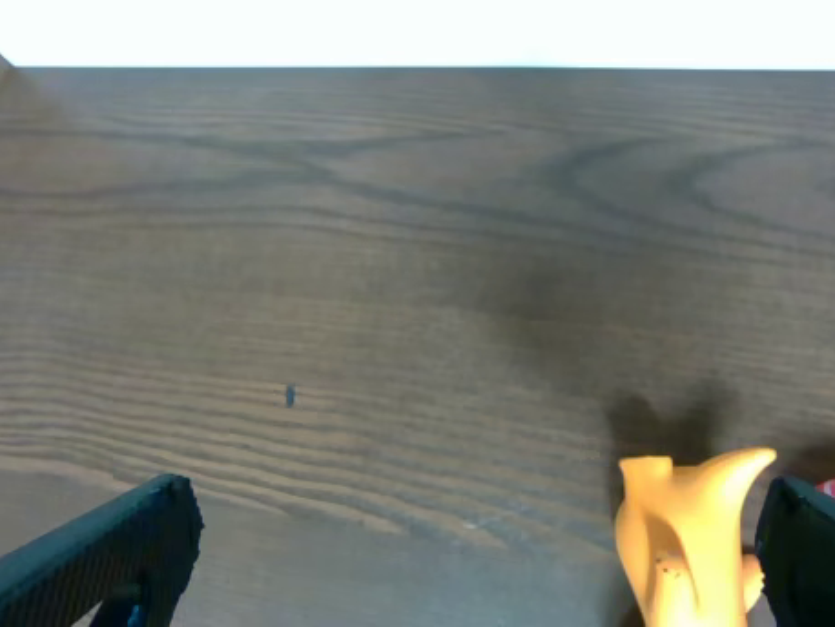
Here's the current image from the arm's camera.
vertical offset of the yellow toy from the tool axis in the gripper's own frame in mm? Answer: Down by 151 millimetres
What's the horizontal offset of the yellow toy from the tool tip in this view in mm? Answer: Right by 100 millimetres
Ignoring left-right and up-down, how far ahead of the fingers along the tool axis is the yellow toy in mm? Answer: 106 millimetres
